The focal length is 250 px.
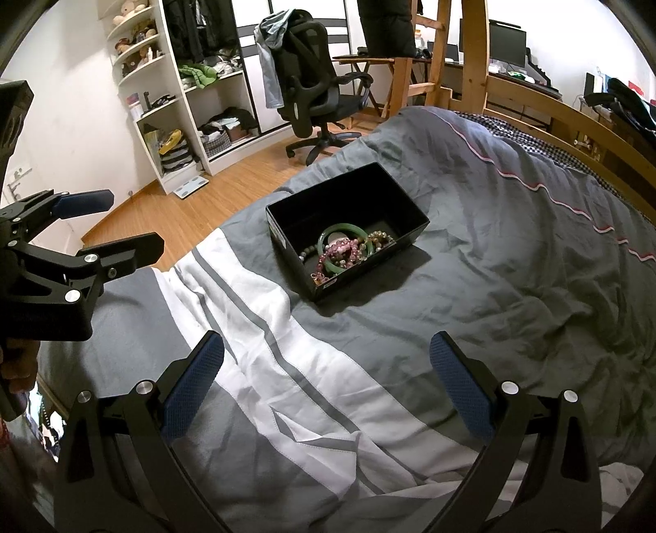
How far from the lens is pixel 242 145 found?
1.897 m

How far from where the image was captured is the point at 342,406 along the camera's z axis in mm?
206

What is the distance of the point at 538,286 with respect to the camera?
0.272 m

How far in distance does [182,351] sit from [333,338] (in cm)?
14.9

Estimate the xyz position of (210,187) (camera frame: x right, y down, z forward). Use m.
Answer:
(-0.872, -0.577, 1.692)

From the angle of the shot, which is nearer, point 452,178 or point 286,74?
point 452,178

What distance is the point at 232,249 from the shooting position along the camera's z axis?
1.051 feet

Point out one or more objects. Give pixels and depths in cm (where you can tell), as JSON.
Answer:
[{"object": "pale bead bracelet", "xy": [379, 238]}, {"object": "pink bead bracelet", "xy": [340, 248]}, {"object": "black open box", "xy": [353, 205], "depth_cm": 36.1}, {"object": "green bangle", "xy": [340, 228]}]

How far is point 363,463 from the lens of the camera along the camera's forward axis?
173mm

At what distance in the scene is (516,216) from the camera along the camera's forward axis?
348 millimetres

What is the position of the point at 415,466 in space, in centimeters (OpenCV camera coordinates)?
(8.1, 18.5, 16.8)

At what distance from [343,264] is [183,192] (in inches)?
73.32

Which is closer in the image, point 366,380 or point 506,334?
point 366,380

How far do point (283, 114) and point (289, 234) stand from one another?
146.8 cm

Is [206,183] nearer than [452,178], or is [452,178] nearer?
[452,178]

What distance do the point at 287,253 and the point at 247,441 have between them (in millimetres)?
210

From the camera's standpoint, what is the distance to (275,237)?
1.053ft

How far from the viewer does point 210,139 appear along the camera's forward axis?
1750 mm
